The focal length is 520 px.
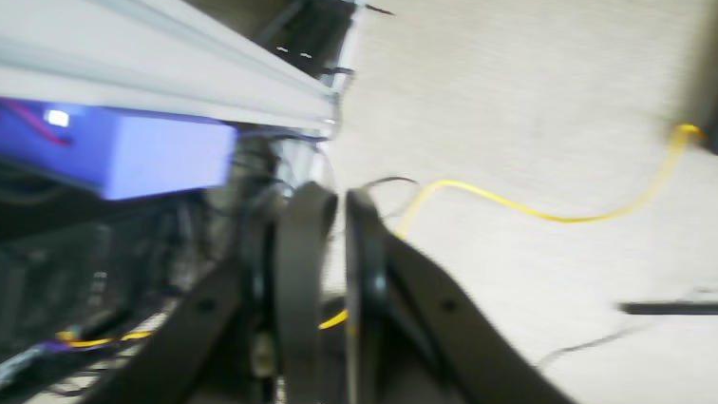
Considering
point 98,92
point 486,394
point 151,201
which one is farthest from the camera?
point 151,201

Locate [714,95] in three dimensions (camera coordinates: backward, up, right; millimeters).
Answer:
(-832, 156, 534)

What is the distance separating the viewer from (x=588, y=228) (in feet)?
2.859

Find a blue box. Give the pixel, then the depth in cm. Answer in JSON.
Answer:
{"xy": [120, 151], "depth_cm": 22.1}

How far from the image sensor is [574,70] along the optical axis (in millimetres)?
844

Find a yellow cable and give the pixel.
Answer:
(538, 212)

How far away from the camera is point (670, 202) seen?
857 millimetres

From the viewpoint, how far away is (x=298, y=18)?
2.704ft

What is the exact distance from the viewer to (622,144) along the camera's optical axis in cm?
85.3

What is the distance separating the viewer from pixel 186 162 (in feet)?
0.913

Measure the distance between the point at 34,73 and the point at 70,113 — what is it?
43 mm

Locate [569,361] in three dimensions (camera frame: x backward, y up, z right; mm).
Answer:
(-903, -280, 365)

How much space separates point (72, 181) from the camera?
0.729 feet

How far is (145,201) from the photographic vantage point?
742mm

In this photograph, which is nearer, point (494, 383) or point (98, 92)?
point (494, 383)

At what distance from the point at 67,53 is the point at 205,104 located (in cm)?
13.5

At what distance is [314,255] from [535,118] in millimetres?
829

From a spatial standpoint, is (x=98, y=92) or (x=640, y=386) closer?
(x=98, y=92)

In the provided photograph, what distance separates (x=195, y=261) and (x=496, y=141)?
546 millimetres
